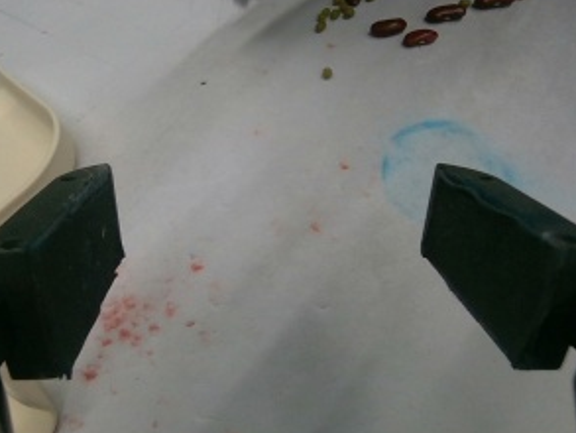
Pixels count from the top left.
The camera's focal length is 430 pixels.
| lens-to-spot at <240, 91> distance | 19.8 cm |
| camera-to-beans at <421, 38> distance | 19.8 cm |
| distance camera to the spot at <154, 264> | 15.6 cm |
